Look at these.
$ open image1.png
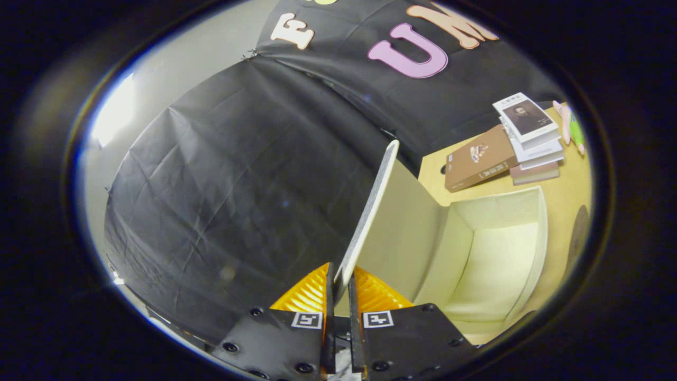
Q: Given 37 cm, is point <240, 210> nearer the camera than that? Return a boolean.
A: False
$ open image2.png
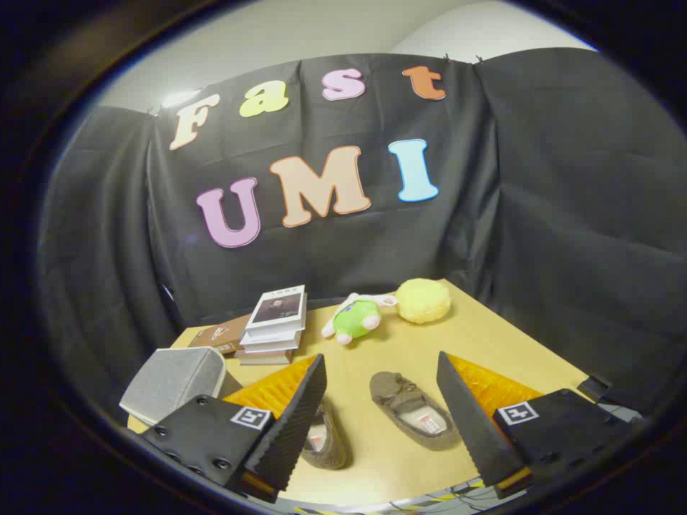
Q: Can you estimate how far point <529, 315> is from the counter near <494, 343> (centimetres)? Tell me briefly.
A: That's roughly 55.9 cm.
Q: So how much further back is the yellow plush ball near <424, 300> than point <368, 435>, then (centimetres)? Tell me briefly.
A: Around 31.0 cm deeper.
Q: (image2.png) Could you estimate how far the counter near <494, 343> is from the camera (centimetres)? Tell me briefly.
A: Roughly 44.9 cm from the viewpoint.
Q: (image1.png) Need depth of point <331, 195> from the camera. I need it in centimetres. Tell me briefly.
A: Close to 71.4 cm.
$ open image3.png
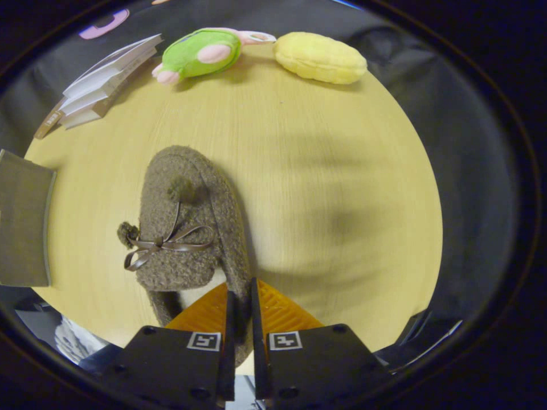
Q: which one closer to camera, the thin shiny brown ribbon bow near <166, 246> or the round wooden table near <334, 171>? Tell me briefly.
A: That would be the thin shiny brown ribbon bow.
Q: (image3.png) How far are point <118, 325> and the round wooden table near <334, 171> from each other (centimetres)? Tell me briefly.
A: Roughly 37.3 cm.
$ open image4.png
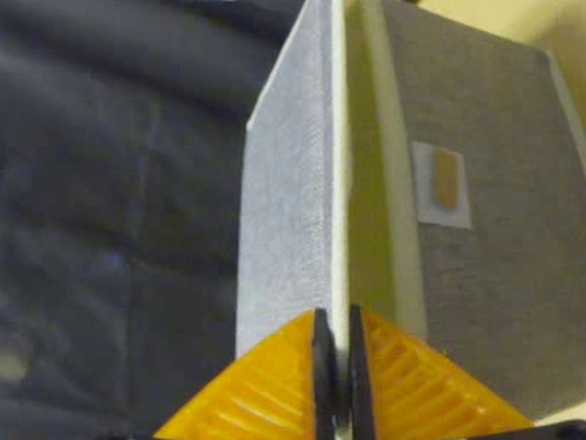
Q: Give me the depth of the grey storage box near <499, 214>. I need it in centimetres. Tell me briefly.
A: The grey storage box near <499, 214> sits about 21.4 cm away.
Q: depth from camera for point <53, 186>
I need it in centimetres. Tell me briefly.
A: The camera is 77.1 cm from point <53, 186>.
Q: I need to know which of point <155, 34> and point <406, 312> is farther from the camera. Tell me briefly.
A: That would be point <155, 34>.
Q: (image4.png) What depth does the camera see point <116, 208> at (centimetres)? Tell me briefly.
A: That's 81.1 cm.
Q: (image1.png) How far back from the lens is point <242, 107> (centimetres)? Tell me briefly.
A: Around 56.7 cm.
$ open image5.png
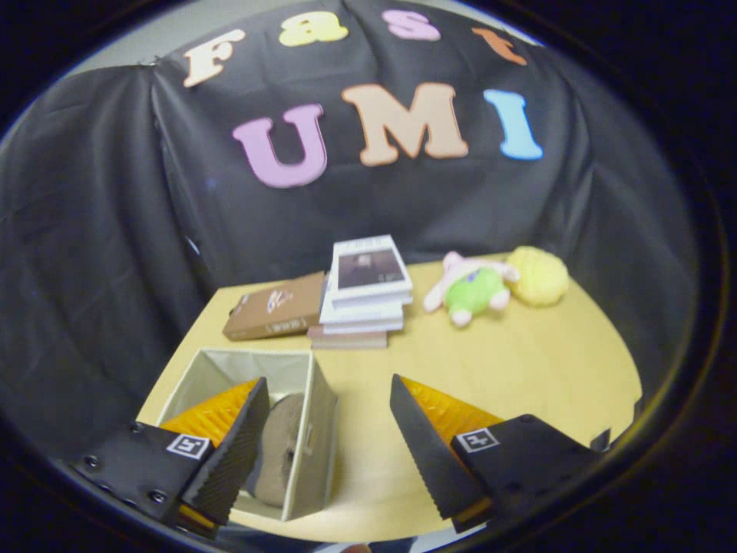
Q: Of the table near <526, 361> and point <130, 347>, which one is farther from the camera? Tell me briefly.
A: Point <130, 347>, I'd say.
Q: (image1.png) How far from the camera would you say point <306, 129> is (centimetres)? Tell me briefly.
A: I'd say 70.1 cm.
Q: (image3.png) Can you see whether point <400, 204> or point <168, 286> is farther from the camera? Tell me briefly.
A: Point <400, 204> is further.
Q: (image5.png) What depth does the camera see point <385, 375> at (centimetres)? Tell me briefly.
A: It's 44.8 cm away.
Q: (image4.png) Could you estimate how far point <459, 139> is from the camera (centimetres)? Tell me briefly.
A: About 21.9 cm from the camera.
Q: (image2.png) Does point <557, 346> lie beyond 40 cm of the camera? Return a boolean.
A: True
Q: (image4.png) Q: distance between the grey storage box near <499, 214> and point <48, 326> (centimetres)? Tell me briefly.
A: It's about 73.4 cm.
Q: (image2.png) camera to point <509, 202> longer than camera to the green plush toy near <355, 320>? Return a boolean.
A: True
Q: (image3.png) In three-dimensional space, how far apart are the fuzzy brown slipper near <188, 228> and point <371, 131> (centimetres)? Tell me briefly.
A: Looks like 28.6 cm.
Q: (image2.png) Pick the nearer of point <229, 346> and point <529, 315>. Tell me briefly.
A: Going with point <229, 346>.
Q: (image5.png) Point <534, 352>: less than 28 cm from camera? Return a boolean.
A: False
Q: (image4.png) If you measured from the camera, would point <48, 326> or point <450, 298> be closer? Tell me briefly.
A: The nearer one is point <450, 298>.
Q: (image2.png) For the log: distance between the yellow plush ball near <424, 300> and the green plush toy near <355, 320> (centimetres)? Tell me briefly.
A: My estimate is 19.9 cm.
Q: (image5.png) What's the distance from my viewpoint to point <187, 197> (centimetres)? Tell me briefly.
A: It's 72.3 cm away.
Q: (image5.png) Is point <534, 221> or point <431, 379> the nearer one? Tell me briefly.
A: Point <431, 379> is in front.
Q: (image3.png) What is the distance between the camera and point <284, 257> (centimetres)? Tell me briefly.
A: Point <284, 257> sits about 18.4 cm away.
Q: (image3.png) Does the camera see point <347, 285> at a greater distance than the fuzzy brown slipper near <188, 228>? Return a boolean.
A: True
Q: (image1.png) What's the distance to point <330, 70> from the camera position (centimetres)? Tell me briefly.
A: 68.9 cm, roughly.
